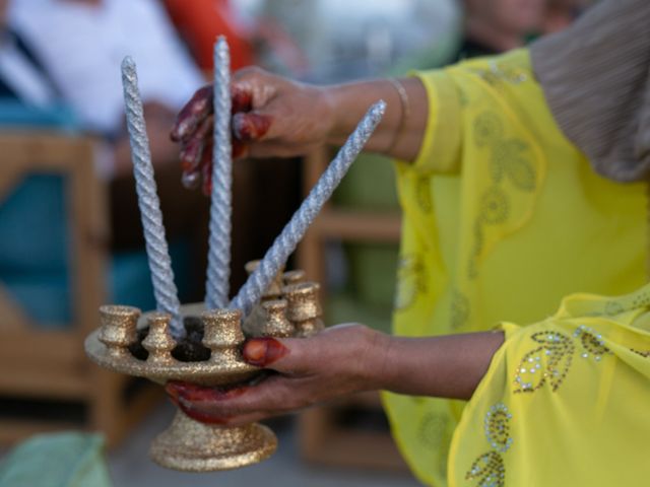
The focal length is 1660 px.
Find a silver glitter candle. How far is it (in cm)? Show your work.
Pixel: (148, 200)
Opposite edges: (124, 58), (175, 336)
Size in the image = sqrt((175 - 124)^2 + (336 - 58)^2) = 283 px
Actual size: about 24.0 cm
Depth = focal length * actual size / size in the image = 1660 * 24.0 / 283 = 140.8 cm
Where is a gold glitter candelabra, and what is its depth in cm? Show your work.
Pixel: (203, 366)
Opposite edges: (114, 370), (319, 305)
Size in the image = sqrt((319 - 114)^2 + (370 - 305)^2) = 215 px
Actual size: about 17.9 cm
Depth = focal length * actual size / size in the image = 1660 * 17.9 / 215 = 138.2 cm
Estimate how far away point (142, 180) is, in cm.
139.9
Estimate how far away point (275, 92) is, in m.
1.558
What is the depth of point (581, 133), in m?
1.679
